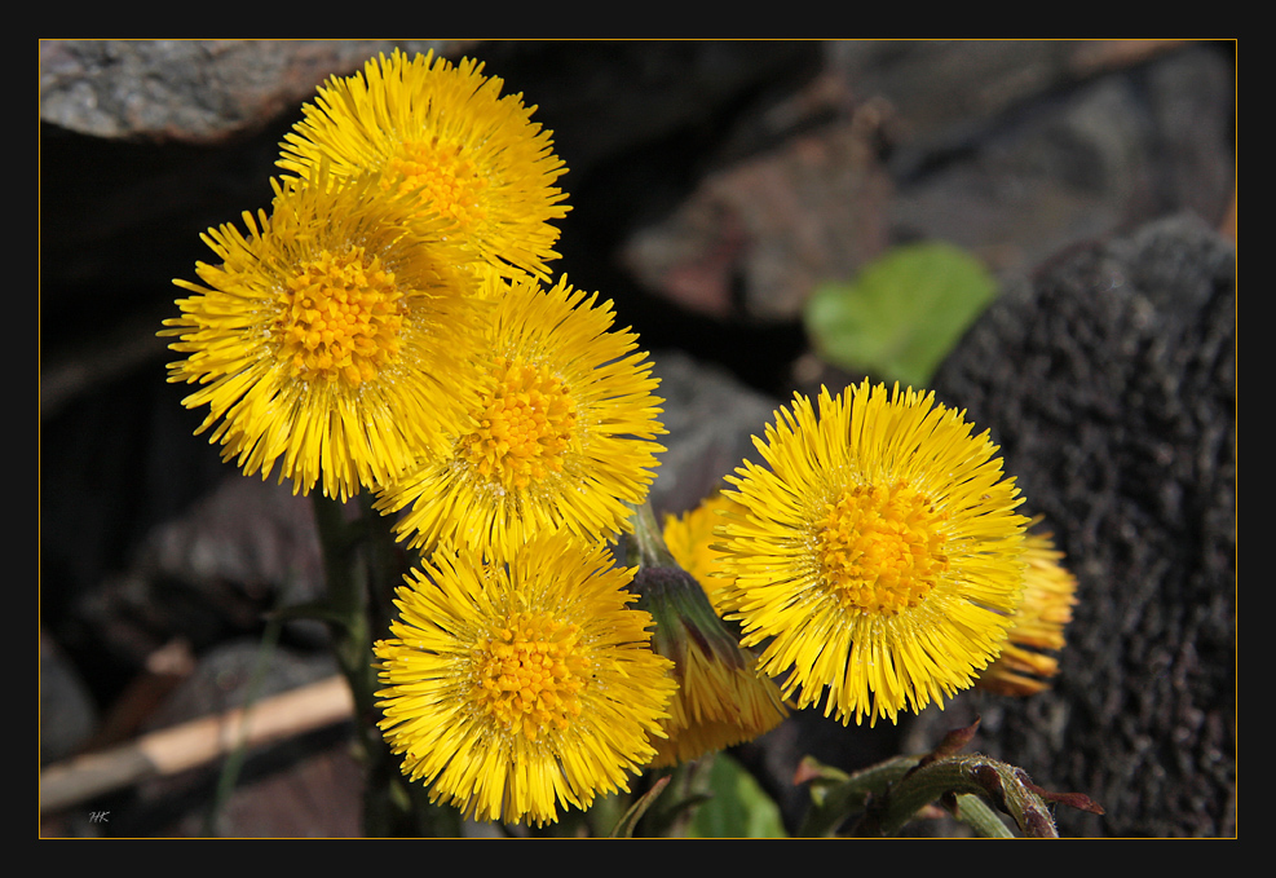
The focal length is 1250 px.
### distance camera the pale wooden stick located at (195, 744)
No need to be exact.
about 7 inches

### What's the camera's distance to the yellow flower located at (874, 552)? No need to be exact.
about 4 inches

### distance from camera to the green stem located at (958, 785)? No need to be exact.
about 4 inches

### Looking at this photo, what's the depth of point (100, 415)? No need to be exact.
about 8 inches

